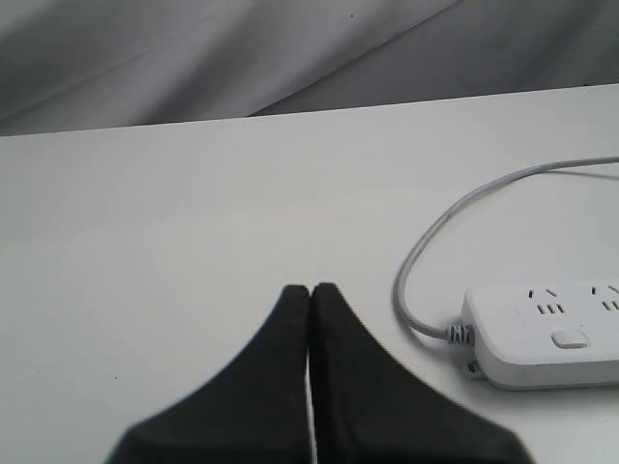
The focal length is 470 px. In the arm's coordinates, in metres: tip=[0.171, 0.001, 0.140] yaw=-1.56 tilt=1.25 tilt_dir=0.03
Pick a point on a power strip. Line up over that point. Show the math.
Power strip: at (545, 335)
Going straight down, the gripper lands: below the image
Error right in the image ≈ 0.135 m
Error up in the image ≈ 0.109 m
Image right, in the arm's axes = (cos(yaw), sin(yaw)) = (cos(-1.56), sin(-1.56)) = (0.011, -1.000)
Image up, in the arm's axes = (-sin(yaw), cos(yaw)) = (1.000, 0.011)
Move = error right * image right + error up * image up = 0.135 * (0.011, -1.000) + 0.109 * (1.000, 0.011) = (0.110, -0.134) m
Target = tip + move = (0.171, 0.001) + (0.110, -0.134) = (0.281, -0.133) m
Distance to move = sqrt(0.110^2 + (-0.134)^2) = 0.173 m
Lined up before the move (within 0.02 m)? 0.173 >= 0.02, so no
